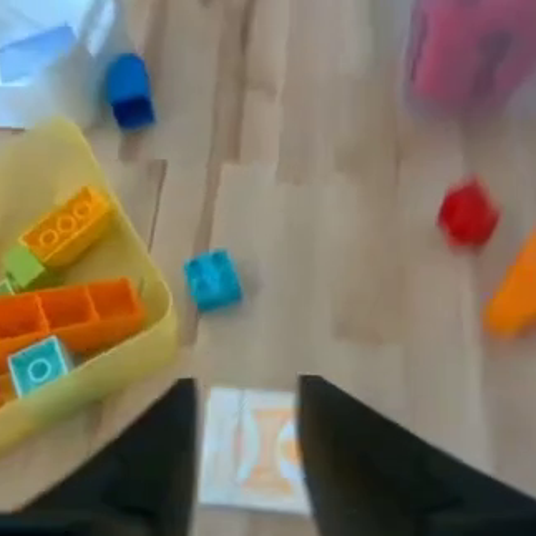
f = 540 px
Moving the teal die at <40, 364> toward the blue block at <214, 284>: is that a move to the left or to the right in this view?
right
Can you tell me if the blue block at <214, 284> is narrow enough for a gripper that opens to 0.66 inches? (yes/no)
No
